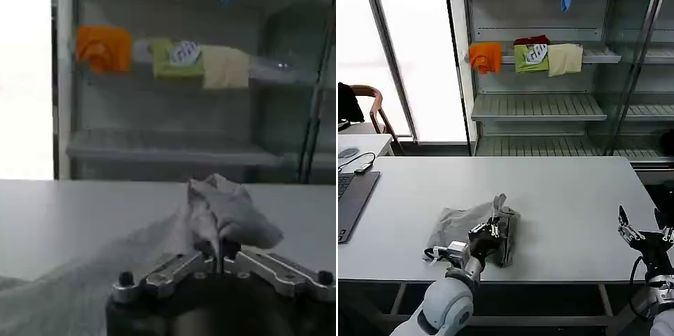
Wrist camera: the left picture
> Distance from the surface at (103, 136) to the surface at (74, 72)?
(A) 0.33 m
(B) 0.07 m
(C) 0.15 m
A
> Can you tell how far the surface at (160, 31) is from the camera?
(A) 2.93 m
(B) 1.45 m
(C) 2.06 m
B
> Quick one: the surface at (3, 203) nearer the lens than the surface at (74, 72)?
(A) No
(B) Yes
B
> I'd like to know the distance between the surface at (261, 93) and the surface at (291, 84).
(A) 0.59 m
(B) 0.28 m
B
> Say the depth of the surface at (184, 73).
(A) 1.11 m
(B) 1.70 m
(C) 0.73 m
A
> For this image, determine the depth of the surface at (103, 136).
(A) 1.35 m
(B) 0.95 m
A
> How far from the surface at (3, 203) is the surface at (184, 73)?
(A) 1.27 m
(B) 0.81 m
B
